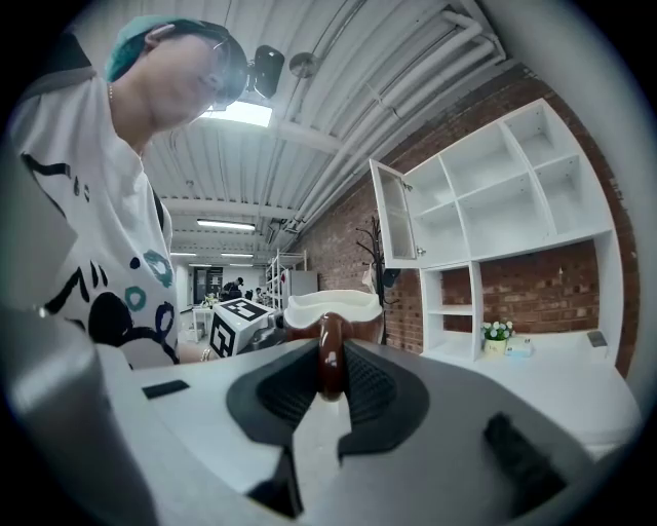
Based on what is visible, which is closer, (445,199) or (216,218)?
(445,199)

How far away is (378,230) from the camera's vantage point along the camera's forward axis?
4.506 feet

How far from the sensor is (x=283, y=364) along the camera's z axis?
6.8cm

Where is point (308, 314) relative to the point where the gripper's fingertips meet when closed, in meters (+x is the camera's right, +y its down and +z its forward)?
(-0.011, -0.009, 0.014)

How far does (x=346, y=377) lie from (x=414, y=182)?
1245 mm

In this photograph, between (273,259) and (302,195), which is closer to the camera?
(302,195)

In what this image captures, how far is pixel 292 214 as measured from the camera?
3.268 meters

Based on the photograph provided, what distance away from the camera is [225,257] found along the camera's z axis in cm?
436.6

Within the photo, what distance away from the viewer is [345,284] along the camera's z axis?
2.082m

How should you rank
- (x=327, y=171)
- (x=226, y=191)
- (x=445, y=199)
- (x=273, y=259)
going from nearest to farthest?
1. (x=445, y=199)
2. (x=327, y=171)
3. (x=226, y=191)
4. (x=273, y=259)

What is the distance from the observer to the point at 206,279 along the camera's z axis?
416.3cm

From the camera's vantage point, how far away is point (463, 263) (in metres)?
0.618

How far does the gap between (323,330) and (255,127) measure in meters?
1.809

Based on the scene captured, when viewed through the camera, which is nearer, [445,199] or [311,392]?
[311,392]

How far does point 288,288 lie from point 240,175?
1.988 meters

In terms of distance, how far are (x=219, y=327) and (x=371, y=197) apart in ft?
6.043

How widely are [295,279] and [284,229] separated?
1.448 meters

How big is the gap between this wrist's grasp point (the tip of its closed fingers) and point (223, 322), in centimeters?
13.3

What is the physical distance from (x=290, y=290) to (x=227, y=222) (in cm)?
202.0

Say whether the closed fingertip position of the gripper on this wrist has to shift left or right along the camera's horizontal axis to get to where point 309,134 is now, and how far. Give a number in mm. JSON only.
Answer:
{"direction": "left", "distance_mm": 222}

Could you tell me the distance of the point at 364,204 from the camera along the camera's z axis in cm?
178.9

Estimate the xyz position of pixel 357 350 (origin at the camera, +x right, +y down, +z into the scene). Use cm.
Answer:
(1.7, 5.6, 8.7)

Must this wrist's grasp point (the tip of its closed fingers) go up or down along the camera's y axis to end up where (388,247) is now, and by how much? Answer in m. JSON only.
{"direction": "up", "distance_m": 0.120}

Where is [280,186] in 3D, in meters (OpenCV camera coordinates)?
(-0.876, -1.309, 2.498)

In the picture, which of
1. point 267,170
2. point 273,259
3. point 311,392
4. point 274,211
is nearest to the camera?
point 311,392

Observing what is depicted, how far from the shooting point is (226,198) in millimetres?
2589

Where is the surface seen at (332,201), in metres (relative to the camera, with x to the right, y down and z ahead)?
(0.025, -0.954, 2.405)
